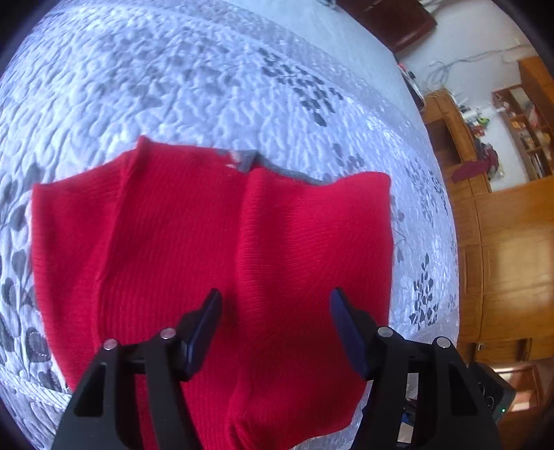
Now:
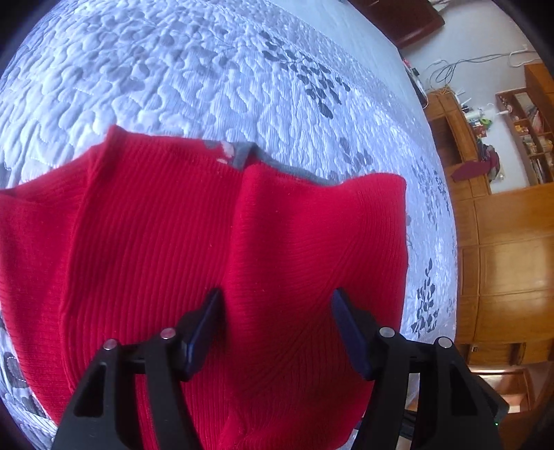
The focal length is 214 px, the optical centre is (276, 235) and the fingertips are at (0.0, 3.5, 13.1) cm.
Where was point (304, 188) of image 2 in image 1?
[301, 188]
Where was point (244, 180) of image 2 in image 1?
[249, 182]
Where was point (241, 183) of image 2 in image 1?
[247, 185]
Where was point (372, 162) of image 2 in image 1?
[365, 164]
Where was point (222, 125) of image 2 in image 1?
[229, 136]
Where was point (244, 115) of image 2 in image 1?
[248, 127]
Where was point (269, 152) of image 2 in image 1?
[270, 158]
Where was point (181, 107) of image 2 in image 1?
[195, 121]
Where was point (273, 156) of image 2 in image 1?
[273, 161]
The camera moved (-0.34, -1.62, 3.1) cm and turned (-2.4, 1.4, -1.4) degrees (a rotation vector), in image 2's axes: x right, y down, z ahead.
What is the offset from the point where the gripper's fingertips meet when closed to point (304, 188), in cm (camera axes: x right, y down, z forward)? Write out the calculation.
Same point in image 1: (301, 188)
Lens distortion: too large to triangulate
Estimated depth ≈ 16.8 cm
Right of the camera ≈ 2.3 cm
Down from the camera ≈ -3.8 cm
Offset = (right, down, depth) − fingertips = (2.3, -3.8, 16.8) − (0.0, 3.5, 13.1) = (2.3, -7.3, 3.7) cm
Would closing now pinch that exact spot? no
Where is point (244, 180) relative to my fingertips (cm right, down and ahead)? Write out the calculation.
Same point in image 1: (249, 182)
Lens distortion: small
Corrected for the turn = (249, 182) rotated by (2.4, -1.4, 1.4) degrees = (245, 171)
Disparity in y = 171 − 180 = -9 px, too small to triangulate
Estimated depth ≈ 14.5 cm
Right of the camera ≈ -2.2 cm
Down from the camera ≈ -3.9 cm
Offset = (right, down, depth) − fingertips = (-2.2, -3.9, 14.5) − (0.0, 3.5, 13.1) = (-2.2, -7.4, 1.4) cm
Would closing now pinch that exact spot? no
